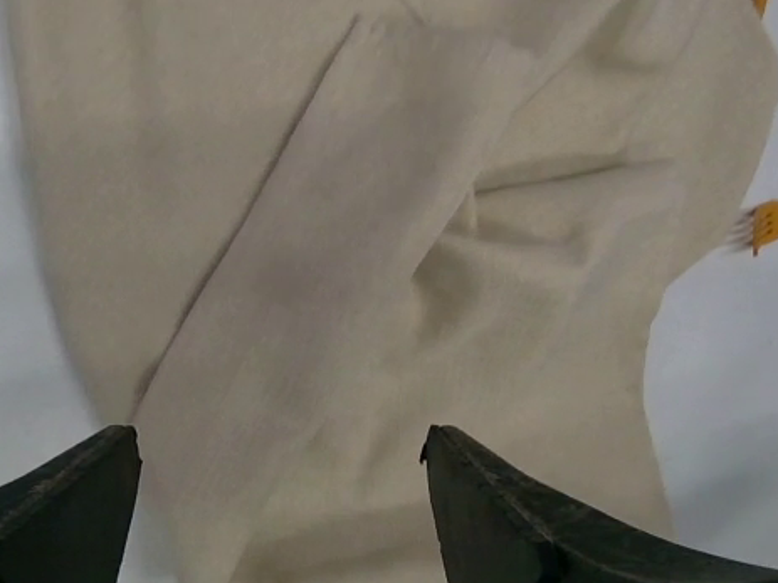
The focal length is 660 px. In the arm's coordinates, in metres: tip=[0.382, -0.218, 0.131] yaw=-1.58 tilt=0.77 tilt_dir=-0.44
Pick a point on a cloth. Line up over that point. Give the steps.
Cloth: at (367, 197)
Spot straight below the gripper: (181, 352)
Gap right in the image ≈ 0.078 m
Gap up in the image ≈ 0.059 m
Image right, in the arm's axes = (cos(yaw), sin(yaw)) = (cos(-1.58), sin(-1.58)) = (-0.009, -1.000)
Image up, in the arm's axes = (-sin(yaw), cos(yaw)) = (1.000, -0.009)
Move = gap right * image right + gap up * image up = 0.078 * (-0.009, -1.000) + 0.059 * (1.000, -0.009) = (0.058, -0.079) m
Goal = tip + move = (0.382, -0.218) + (0.058, -0.079) = (0.440, -0.297) m
Distance to move = sqrt(0.058^2 + (-0.079)^2) = 0.098 m
Lined up already (within 0.02 m)? 0.098 >= 0.02, so no
